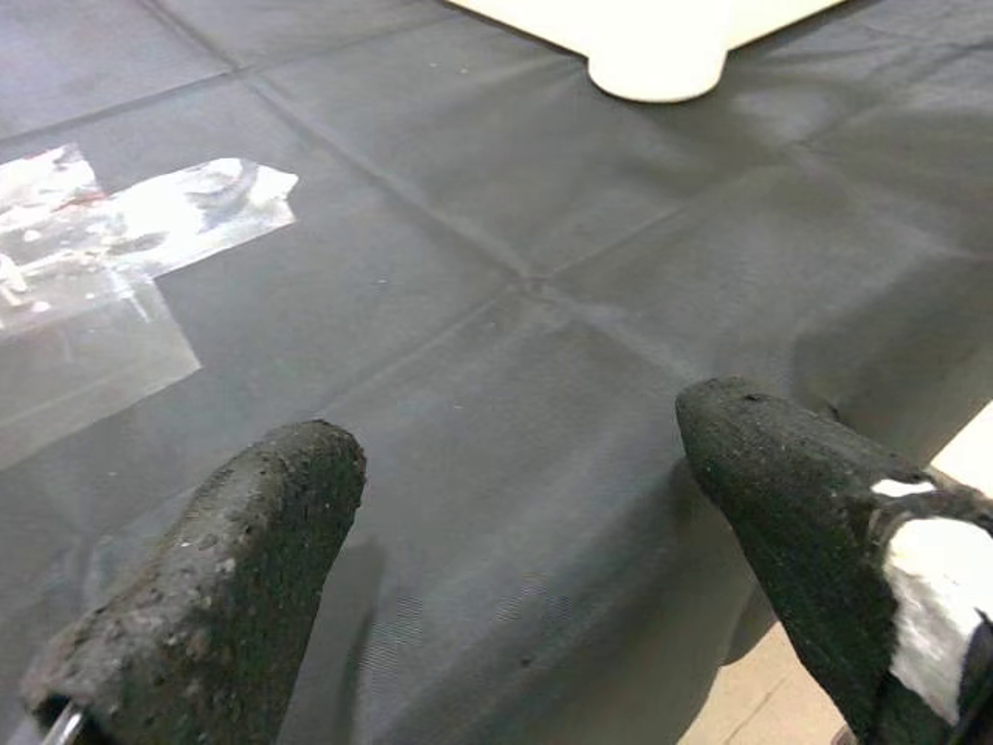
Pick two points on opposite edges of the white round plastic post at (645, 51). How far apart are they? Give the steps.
Actual span ≈ 5.5 cm
Opposite edges: (590, 51), (726, 51)
Apparent span = 726 − 590 = 136 px
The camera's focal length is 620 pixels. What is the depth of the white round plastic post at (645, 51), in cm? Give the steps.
Depth = focal length × actual span ÷ apparent span = 620 × 5.5 ÷ 136 = 25.1 cm
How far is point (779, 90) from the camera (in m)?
0.251
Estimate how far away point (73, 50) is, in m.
0.306
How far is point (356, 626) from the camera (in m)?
0.118
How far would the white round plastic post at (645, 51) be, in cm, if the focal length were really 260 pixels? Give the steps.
Depth = focal length × actual span ÷ apparent span = 260 × 5.5 ÷ 136 = 10.5 cm
